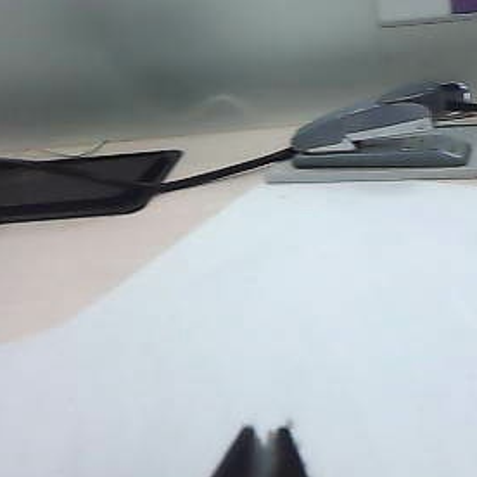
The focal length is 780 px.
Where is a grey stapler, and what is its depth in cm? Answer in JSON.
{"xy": [386, 130], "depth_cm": 57.7}
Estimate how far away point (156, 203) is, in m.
0.592
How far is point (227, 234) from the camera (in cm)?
52.7
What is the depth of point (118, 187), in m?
0.613
